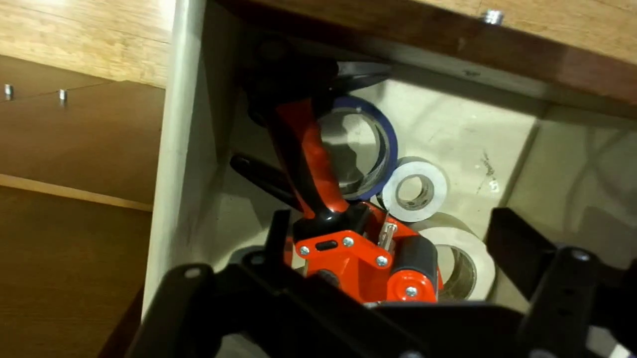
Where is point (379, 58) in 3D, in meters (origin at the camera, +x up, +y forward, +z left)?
(0.103, 0.308, -0.050)

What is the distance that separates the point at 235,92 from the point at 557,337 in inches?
10.67

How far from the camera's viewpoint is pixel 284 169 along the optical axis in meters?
0.286

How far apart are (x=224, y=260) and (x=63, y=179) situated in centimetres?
19.4

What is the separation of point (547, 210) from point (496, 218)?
7.89 inches

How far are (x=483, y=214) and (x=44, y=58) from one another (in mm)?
1174

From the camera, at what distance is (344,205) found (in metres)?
0.288

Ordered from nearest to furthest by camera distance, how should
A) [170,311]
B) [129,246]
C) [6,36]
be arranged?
[170,311], [129,246], [6,36]

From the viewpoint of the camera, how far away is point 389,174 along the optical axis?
0.324m

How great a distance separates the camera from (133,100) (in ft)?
2.645

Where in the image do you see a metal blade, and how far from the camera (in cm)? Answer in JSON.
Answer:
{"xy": [364, 69], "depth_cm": 30.7}

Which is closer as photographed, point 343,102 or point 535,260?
point 535,260

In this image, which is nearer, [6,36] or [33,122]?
[33,122]

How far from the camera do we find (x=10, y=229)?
30.9 centimetres

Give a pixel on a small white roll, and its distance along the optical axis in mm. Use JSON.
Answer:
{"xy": [435, 194], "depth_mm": 335}

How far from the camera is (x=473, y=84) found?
32.2 cm

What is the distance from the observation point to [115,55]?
1010 millimetres

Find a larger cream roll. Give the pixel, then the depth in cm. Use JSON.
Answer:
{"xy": [479, 258], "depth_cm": 34.8}

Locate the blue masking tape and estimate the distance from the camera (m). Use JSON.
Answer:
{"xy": [390, 144], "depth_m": 0.312}

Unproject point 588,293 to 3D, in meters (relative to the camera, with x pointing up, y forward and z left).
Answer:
(-0.028, 0.090, -0.066)

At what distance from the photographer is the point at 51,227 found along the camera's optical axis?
1.054 feet

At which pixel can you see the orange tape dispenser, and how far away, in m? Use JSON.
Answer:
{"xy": [343, 261], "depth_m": 0.275}
